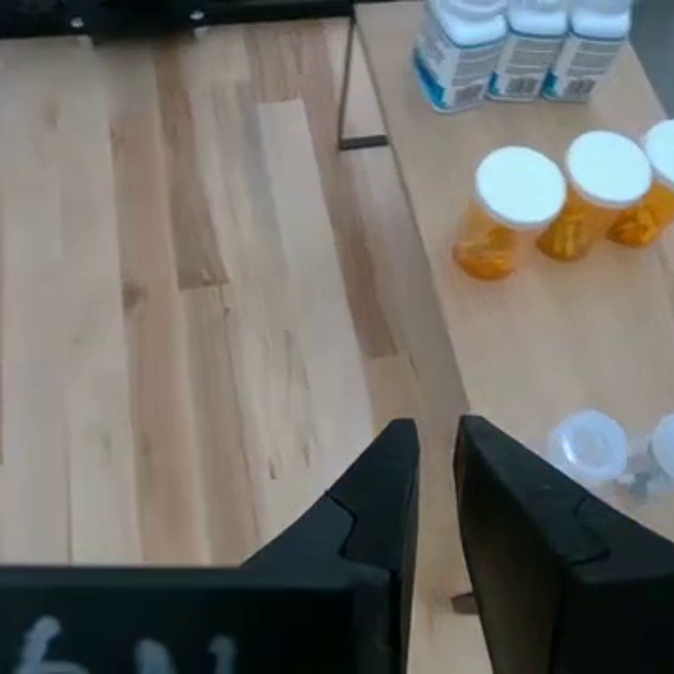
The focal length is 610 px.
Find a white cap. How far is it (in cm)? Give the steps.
Position in the image: (607, 165)
Endpoints: (568, 170), (650, 170)
Span in pixels = 650 - 568 = 82 px
Physical span ≈ 4.3 cm
Depth = focal length × physical span / span in pixels = 610 × 4.3 / 82 = 32.0 cm
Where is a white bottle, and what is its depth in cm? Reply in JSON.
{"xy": [461, 36], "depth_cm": 35.6}
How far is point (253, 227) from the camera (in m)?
0.521
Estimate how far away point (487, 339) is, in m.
0.340
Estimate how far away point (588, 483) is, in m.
0.263
